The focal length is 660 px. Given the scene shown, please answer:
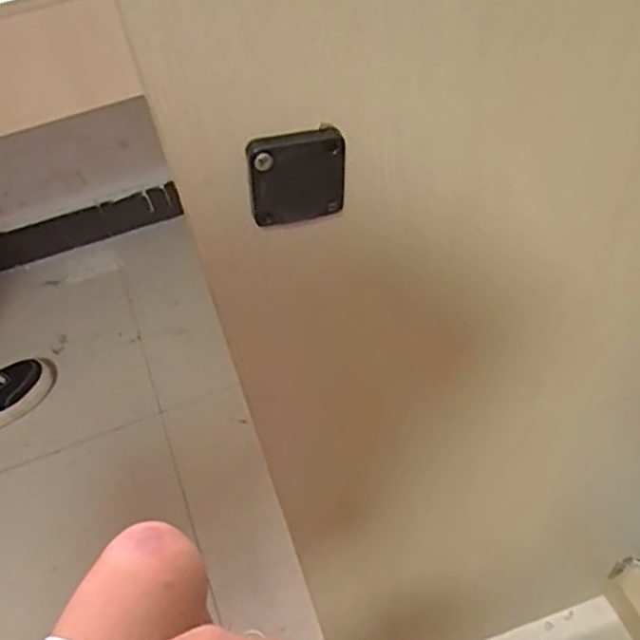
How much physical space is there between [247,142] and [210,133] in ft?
0.044

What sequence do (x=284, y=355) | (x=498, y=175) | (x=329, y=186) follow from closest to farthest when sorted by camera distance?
(x=329, y=186), (x=498, y=175), (x=284, y=355)

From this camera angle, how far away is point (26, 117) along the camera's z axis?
0.882 meters

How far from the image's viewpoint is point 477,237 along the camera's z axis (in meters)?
0.306

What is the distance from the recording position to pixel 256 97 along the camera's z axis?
0.226m

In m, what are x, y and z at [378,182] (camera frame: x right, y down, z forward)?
(0.024, -0.056, 0.268)

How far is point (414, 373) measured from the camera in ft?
1.226

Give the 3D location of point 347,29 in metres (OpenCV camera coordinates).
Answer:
(0.009, -0.096, 0.217)

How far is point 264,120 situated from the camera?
23.2 centimetres

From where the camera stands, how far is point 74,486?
1.213m

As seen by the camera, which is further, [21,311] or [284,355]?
[21,311]

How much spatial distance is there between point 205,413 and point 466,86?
107.3cm

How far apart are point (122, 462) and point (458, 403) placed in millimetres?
957

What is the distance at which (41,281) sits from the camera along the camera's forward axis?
5.005 ft

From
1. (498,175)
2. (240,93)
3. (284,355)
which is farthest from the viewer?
(284,355)

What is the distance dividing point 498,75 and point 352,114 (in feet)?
0.189

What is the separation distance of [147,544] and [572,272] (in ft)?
1.227

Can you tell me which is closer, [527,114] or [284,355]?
[527,114]

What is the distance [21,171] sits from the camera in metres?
1.410

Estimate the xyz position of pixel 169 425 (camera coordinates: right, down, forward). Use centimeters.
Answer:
(-28.7, 20.2, 125.2)

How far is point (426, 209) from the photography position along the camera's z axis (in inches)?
11.24

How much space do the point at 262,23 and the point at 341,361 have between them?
17.9cm

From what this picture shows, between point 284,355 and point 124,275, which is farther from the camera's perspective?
point 124,275
